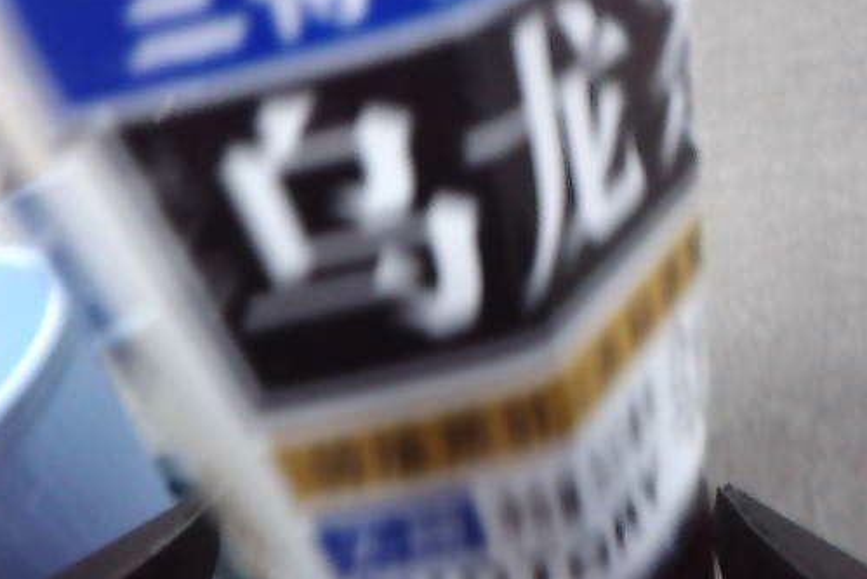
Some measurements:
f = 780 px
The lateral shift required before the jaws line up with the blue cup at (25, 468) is 2.6 inches left.
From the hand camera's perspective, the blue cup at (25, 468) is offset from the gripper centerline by 0.4 inches up.
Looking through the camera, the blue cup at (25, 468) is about 4.6 inches away.
